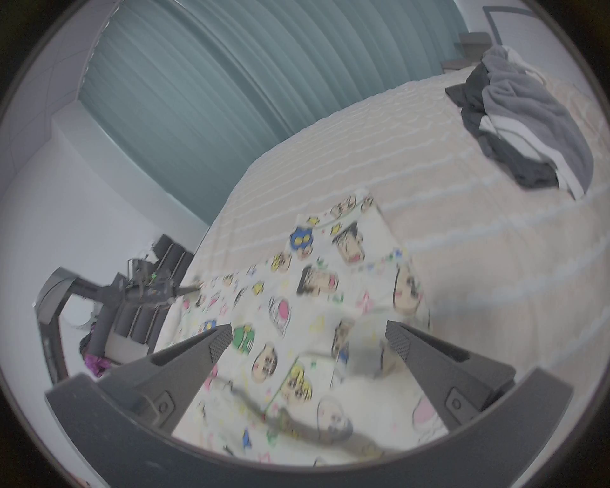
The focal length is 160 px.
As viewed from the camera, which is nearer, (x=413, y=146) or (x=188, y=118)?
(x=413, y=146)

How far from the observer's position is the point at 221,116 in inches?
41.02

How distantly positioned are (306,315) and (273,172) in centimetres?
63.9

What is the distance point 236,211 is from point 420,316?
2.180 ft

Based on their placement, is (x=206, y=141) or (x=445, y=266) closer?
(x=445, y=266)

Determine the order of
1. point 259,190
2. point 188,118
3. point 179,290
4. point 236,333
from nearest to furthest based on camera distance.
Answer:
point 236,333, point 179,290, point 259,190, point 188,118

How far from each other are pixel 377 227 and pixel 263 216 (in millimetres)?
338

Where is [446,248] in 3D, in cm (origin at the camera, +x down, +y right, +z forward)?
(0.5, 16.0, 15.0)

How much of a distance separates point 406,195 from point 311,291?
7.93 inches

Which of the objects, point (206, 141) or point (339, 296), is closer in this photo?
point (339, 296)

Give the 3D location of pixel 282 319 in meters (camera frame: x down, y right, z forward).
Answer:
(0.105, -0.030, 0.216)

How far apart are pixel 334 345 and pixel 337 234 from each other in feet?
0.480

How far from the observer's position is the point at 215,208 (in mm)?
1904

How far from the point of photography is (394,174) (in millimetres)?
263

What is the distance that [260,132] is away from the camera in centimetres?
117.0

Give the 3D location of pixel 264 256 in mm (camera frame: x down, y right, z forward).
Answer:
(25, -83, 336)

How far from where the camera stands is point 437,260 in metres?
0.151

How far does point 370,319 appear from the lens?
0.139 meters

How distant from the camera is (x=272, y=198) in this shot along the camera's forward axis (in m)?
0.495

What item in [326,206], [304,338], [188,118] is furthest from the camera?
[188,118]

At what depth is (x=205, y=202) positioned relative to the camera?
5.953 ft

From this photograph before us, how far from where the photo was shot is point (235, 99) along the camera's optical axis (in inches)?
37.20

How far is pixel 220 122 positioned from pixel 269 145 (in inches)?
18.55
